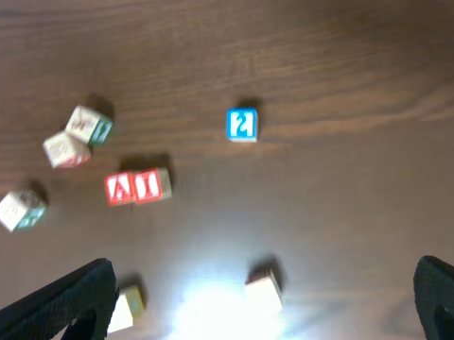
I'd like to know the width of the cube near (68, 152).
3.8 cm

